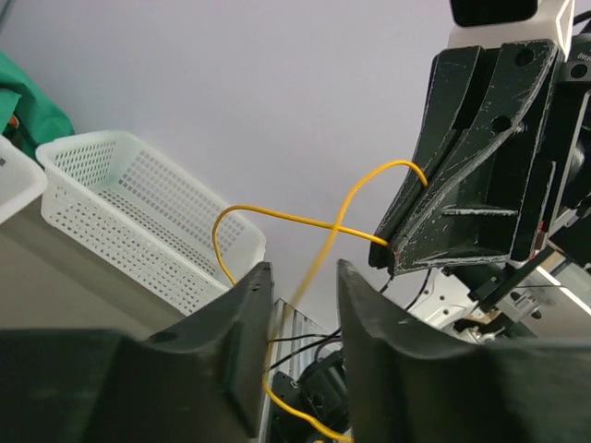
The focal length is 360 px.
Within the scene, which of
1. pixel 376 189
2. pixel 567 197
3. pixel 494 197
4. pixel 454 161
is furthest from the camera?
pixel 376 189

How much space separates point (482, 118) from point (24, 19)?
78.9cm

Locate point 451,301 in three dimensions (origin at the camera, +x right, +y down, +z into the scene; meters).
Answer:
(0.203, 0.107, 0.483)

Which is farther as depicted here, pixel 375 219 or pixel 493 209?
pixel 375 219

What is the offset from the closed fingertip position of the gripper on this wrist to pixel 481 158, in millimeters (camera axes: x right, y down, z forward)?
(75, -46, 1)

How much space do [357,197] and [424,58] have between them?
279 millimetres

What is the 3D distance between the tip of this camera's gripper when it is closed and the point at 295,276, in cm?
65.1

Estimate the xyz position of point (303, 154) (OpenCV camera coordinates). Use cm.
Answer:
(0.6, -13.1, 70.2)

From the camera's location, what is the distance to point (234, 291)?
108mm

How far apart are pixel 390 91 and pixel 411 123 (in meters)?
0.072

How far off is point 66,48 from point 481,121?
0.742 m

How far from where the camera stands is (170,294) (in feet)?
1.796

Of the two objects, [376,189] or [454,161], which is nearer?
[454,161]

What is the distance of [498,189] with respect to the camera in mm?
177

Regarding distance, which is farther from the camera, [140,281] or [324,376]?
[140,281]

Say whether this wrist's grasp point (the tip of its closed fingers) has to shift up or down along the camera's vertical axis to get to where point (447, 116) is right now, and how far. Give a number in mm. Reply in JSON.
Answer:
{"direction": "up", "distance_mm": 70}

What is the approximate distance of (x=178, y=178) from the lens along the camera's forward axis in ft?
2.328

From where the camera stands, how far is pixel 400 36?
62.6 centimetres

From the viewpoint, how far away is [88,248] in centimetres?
53.0

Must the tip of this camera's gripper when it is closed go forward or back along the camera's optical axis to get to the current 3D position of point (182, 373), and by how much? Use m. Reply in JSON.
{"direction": "back", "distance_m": 0.102}

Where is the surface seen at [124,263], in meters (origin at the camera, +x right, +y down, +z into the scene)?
(-0.261, 0.061, 0.531)

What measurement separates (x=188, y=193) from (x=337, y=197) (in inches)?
11.70

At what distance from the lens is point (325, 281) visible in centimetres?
79.5

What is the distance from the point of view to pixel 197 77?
2.152ft

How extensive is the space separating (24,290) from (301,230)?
472 mm

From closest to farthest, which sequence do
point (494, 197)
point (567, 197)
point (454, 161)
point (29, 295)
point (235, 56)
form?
point (454, 161)
point (494, 197)
point (567, 197)
point (29, 295)
point (235, 56)

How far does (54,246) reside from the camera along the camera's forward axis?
495 mm
